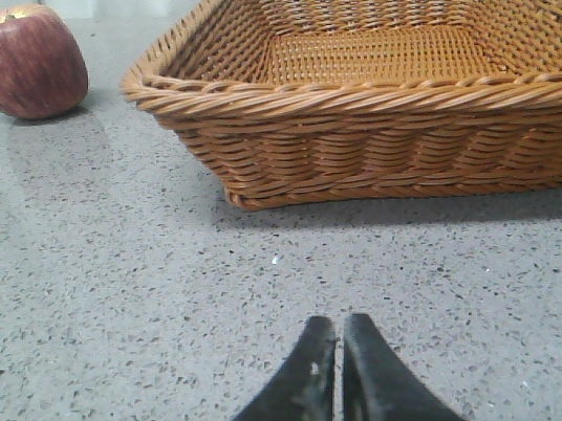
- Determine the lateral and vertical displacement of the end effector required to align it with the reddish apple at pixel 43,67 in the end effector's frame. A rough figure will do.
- Left by 18 centimeters, up by 5 centimeters.
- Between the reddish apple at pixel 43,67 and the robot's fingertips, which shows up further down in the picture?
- The robot's fingertips.
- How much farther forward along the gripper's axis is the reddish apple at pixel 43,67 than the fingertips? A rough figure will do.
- 25 centimeters.
